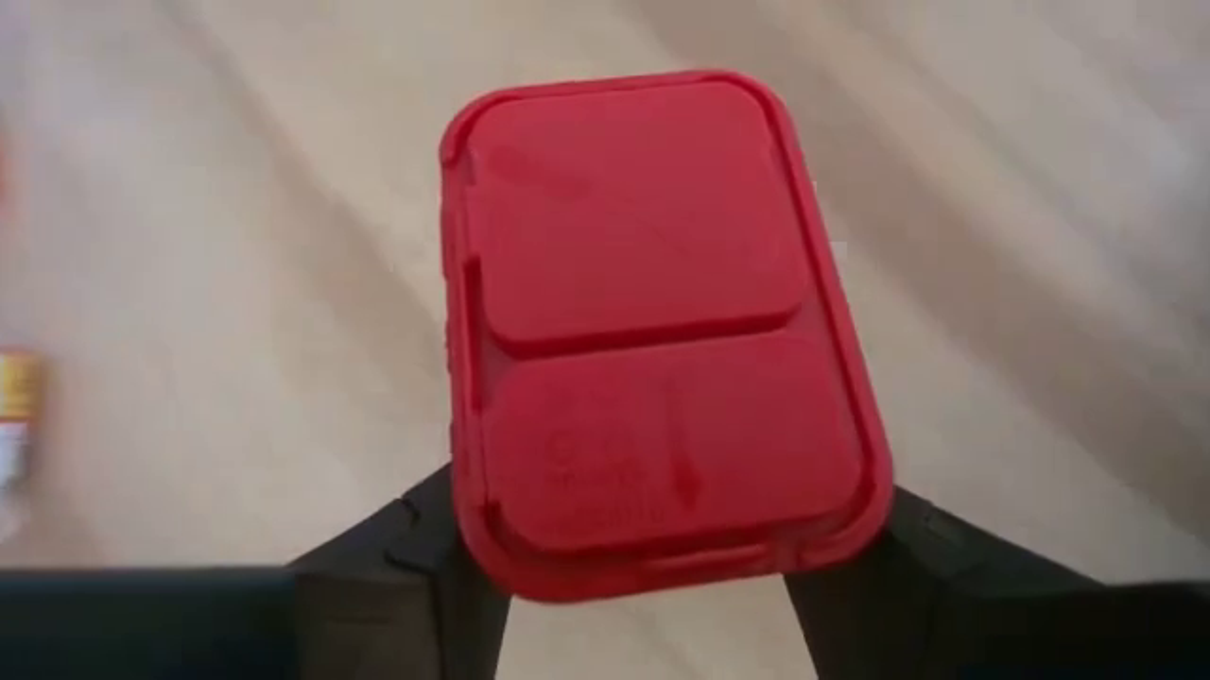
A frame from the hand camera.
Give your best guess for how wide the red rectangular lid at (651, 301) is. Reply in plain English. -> The breadth of the red rectangular lid at (651, 301) is about 4.8 cm.
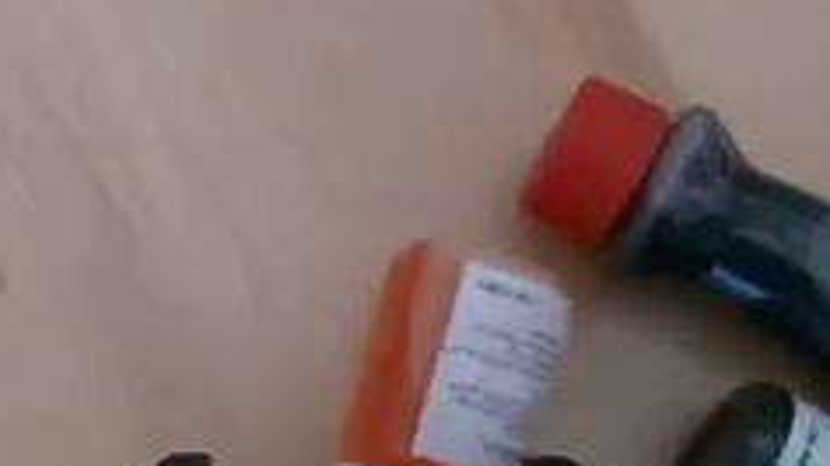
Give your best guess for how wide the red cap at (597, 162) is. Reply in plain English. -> The breadth of the red cap at (597, 162) is about 1.0 cm.
